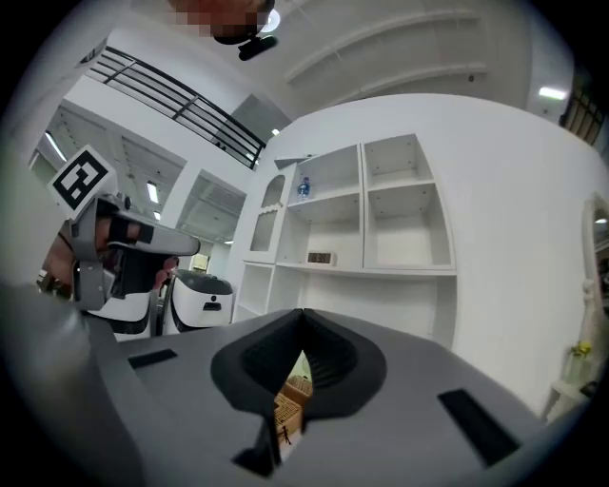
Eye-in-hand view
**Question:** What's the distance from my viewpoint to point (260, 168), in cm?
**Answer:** 208.0

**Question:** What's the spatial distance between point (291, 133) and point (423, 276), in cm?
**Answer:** 232.2

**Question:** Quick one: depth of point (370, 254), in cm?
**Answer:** 46.5

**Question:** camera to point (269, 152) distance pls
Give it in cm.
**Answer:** 208.2

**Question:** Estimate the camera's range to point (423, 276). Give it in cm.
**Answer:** 36.7

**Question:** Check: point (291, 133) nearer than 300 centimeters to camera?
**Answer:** yes

